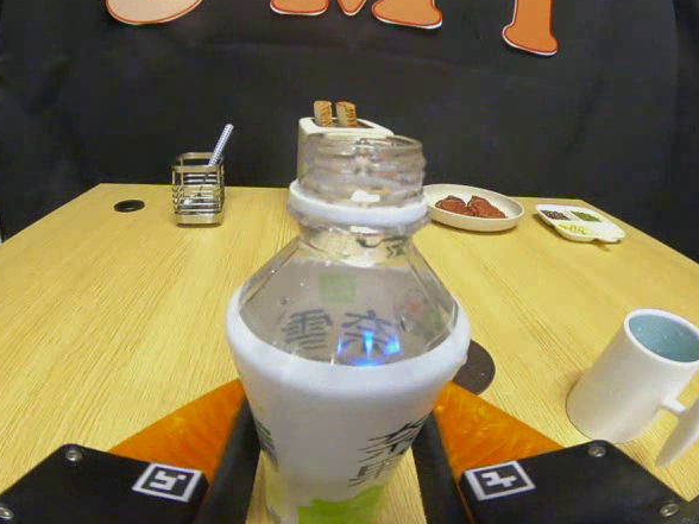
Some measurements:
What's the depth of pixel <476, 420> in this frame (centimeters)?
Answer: roughly 11.6 cm
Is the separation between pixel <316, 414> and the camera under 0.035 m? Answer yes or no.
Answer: no
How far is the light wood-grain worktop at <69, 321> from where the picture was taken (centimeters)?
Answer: roughly 30.8 cm
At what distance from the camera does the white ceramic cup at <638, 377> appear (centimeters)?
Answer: roughly 19.6 cm
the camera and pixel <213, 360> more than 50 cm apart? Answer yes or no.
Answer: no
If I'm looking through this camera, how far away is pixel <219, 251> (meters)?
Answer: roughly 0.474 m
